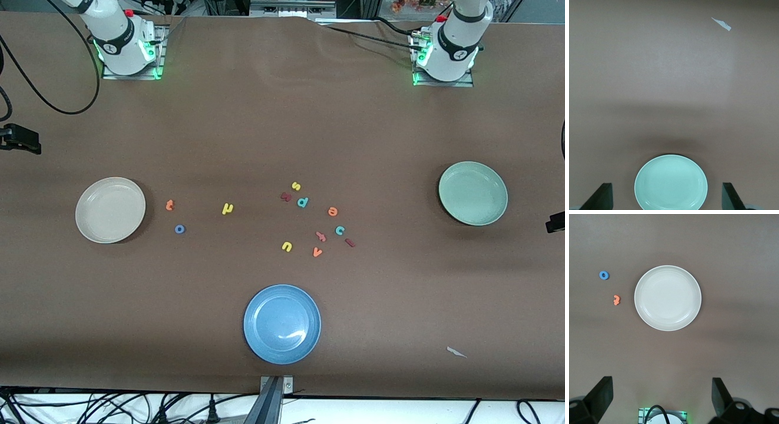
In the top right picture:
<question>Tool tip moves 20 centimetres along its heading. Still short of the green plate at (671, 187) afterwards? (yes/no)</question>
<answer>Yes</answer>
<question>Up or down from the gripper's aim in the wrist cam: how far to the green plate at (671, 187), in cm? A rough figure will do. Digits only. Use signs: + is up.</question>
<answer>-17</answer>
